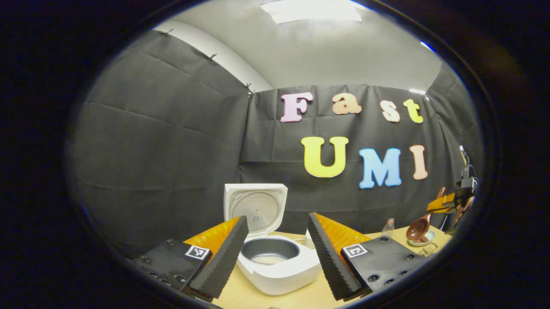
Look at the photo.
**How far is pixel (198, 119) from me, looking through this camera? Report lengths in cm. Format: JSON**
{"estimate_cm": 79.7}

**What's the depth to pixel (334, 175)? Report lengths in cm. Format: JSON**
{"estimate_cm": 86.9}

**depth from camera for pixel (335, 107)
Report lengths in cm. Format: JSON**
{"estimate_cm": 100.2}

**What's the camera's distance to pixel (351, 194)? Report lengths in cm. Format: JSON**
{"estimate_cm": 78.7}

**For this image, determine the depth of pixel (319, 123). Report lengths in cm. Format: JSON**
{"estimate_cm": 101.5}

